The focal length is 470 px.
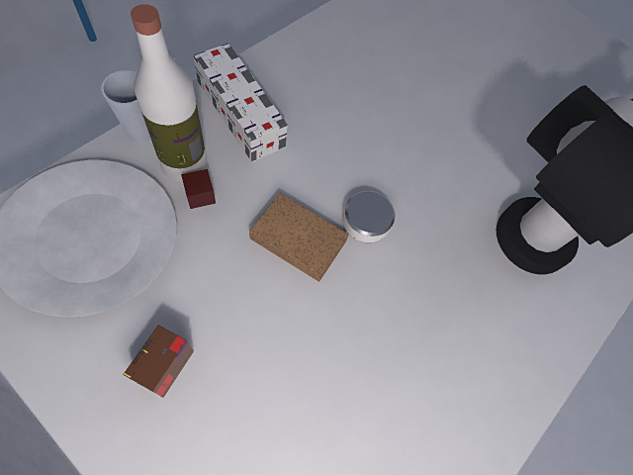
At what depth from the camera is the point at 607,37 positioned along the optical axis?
1082mm

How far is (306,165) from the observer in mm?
841

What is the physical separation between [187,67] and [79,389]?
1440 mm

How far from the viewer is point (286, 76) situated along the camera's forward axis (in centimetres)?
92.1

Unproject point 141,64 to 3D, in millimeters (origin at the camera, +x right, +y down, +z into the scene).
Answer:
(-218, -216, 605)

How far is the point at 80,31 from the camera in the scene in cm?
182.5

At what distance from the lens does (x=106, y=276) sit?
71.7 centimetres

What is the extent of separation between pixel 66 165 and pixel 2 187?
0.956m

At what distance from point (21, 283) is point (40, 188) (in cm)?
15.5

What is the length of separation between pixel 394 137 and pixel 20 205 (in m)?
0.629

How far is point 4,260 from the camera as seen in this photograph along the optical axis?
702 mm

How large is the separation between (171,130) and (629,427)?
1.568 metres

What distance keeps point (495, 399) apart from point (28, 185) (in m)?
0.786

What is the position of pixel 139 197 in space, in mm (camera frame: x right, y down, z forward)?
(-281, -64, 770)

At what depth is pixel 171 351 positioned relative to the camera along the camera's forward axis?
61.6cm

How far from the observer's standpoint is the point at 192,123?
69.1 centimetres

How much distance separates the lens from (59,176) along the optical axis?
0.766 m

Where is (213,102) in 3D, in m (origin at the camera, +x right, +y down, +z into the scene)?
(-0.185, -0.244, 0.863)
